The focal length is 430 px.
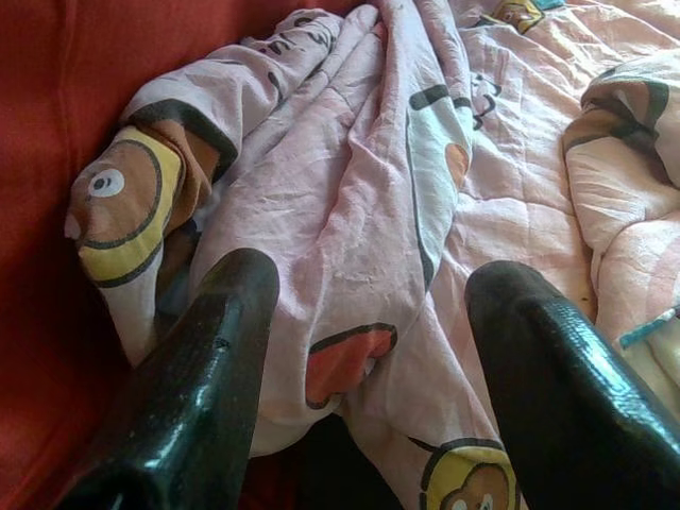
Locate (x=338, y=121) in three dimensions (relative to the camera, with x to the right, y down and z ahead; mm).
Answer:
(-3, -75, 246)

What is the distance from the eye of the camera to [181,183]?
0.590 ft

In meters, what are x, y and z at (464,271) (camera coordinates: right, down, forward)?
(0.073, 0.011, 0.259)

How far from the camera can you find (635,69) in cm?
31.6

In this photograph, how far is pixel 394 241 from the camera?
0.221m

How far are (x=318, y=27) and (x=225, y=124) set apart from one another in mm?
119

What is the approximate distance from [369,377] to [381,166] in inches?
4.68

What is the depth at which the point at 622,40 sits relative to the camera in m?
0.500

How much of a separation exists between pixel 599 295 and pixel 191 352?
232 millimetres

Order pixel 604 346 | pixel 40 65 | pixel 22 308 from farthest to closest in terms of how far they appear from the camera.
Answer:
pixel 22 308 → pixel 40 65 → pixel 604 346

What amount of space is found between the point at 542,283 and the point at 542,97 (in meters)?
0.378

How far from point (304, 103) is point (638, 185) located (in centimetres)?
21.6

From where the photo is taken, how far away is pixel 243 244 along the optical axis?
0.190 metres

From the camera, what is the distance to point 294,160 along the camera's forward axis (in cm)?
21.6

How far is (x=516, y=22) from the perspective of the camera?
501 millimetres

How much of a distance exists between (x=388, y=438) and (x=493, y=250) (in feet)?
0.423

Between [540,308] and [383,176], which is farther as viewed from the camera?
[383,176]

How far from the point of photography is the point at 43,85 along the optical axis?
13.0cm

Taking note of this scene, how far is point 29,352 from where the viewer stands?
0.158 metres

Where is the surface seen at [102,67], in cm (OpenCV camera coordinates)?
(-8.5, -6.6, 15.2)

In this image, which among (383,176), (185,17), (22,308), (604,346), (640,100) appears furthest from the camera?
(640,100)

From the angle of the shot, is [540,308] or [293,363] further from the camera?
[293,363]

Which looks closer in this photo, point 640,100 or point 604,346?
point 604,346
